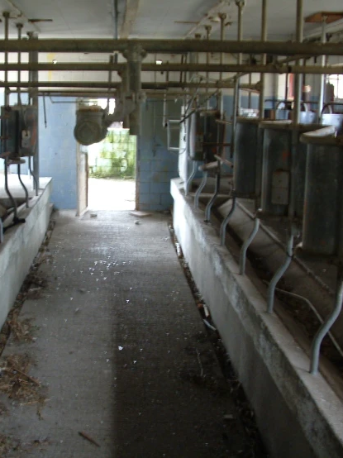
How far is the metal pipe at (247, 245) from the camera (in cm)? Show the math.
Opposite edges: (257, 217), (239, 272)
True size ≈ 36.9 cm
Apparent size = √((257 − 239)² + (272 − 217)²) = 58 px
Focal length ≈ 600 px
Depth = focal length × true size / apparent size = 600 × 36.9 / 58 = 381.7 cm
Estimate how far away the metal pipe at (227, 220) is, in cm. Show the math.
Opposite edges: (234, 197), (220, 244)
True size ≈ 38.4 cm
Apparent size = √((234 − 220)² + (244 − 197)²) = 49 px
Depth = focal length × true size / apparent size = 600 × 38.4 / 49 = 470.2 cm
